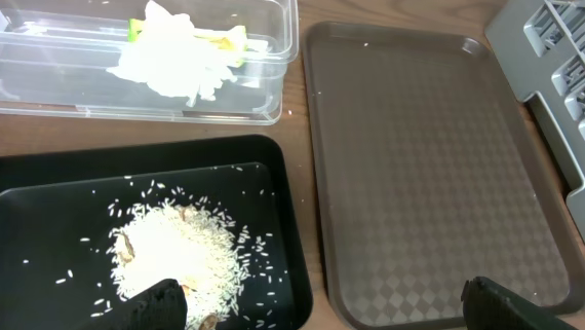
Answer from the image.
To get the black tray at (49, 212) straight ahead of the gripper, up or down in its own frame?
Down.
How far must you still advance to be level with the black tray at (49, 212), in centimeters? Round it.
18cm.
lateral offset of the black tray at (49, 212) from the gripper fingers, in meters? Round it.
0.25m left.
